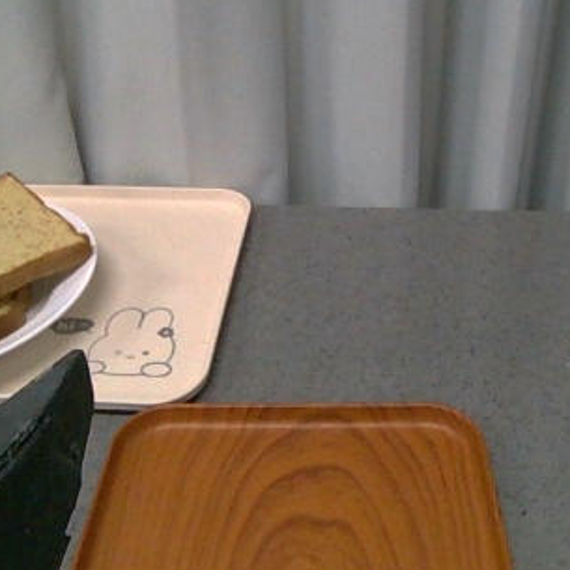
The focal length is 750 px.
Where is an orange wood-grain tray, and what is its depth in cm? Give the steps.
Position in the image: (273, 520)
Edge pixels: (86, 522), (501, 522)
Span in pixels = 501 − 86 = 415 px
Physical span ≈ 21.9 cm
Depth = focal length × physical span ÷ span in pixels = 750 × 21.9 ÷ 415 = 39.6 cm
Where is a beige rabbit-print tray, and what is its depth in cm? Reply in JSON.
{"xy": [144, 322], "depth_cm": 53.9}
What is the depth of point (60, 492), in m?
0.089
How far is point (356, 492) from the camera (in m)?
0.412
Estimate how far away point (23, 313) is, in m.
0.510
